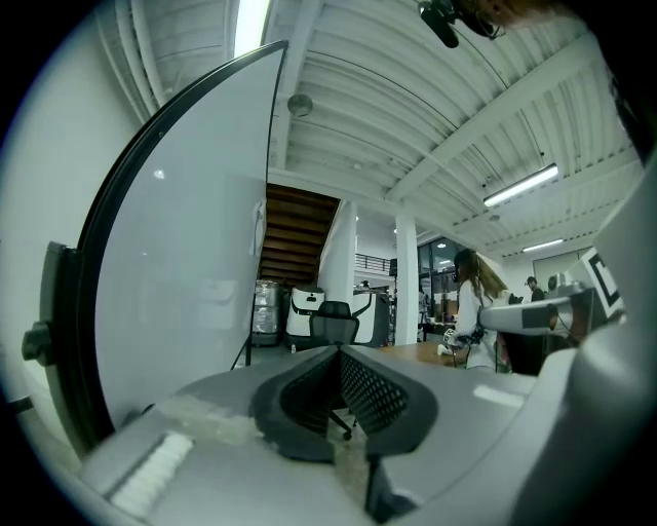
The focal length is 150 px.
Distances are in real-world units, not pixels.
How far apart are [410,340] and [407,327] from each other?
8.57 inches

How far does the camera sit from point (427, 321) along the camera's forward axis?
2324 millimetres

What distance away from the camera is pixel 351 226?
86.42 inches

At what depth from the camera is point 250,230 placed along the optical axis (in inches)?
24.40

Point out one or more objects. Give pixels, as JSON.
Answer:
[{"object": "whiteboard", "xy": [185, 289]}]

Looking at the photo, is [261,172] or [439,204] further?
[439,204]

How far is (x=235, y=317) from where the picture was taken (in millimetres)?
533

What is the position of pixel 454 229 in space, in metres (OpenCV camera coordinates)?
(2.638, -0.753, 2.821)

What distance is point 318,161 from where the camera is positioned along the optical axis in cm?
182.2

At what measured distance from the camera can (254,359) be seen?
5.595 ft

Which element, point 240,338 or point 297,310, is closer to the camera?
point 240,338

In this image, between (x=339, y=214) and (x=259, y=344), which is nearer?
(x=259, y=344)

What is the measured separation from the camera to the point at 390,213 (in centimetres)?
243.2

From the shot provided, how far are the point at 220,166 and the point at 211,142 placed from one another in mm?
54

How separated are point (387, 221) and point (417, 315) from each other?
2039 millimetres

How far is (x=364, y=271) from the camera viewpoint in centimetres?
427.4

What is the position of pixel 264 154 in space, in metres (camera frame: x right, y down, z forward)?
(-0.259, -0.417, 0.490)

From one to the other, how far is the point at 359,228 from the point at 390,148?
2145mm
